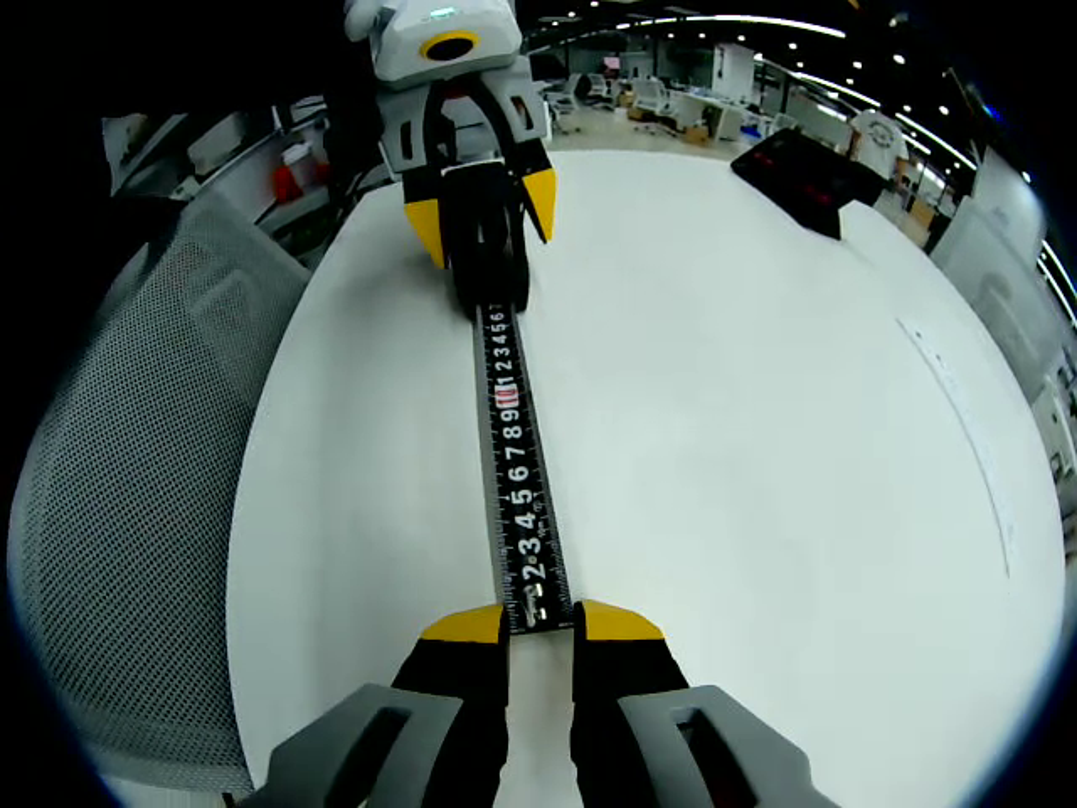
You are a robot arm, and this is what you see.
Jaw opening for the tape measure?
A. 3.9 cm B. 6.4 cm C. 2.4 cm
C
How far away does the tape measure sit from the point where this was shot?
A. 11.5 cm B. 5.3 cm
A
